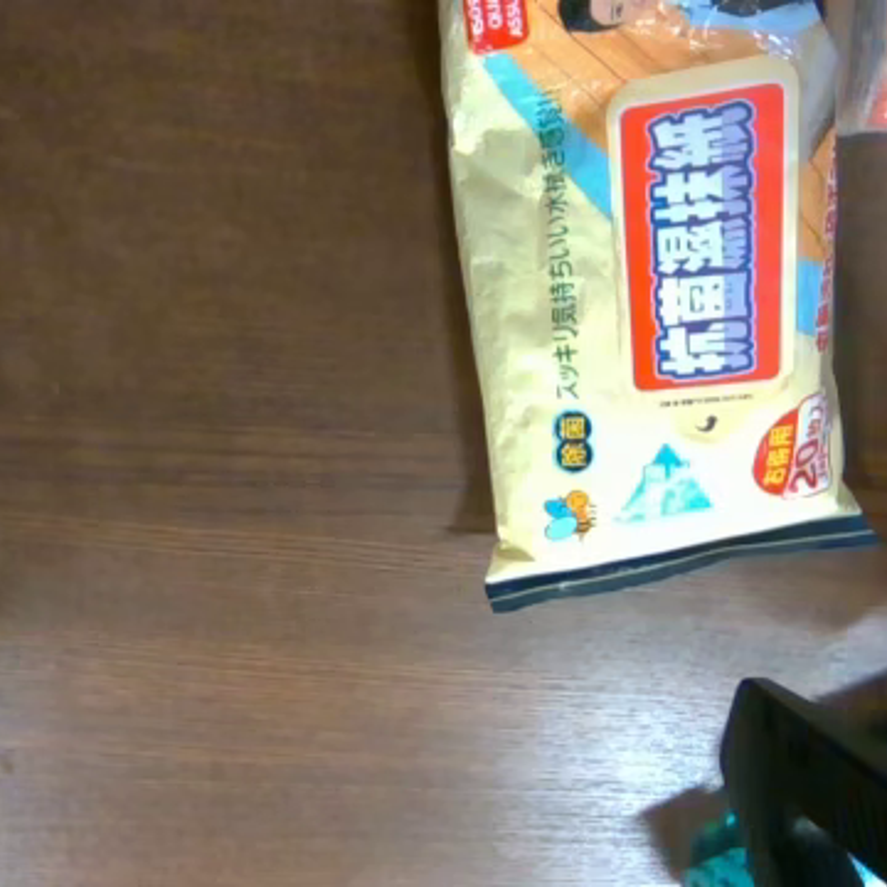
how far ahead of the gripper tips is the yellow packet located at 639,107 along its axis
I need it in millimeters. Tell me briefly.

Close to 177 mm.

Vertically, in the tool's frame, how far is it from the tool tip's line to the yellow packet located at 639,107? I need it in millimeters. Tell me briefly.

Shift 59 mm up to line up.

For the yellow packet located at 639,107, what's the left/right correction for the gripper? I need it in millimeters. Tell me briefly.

87 mm right, roughly.

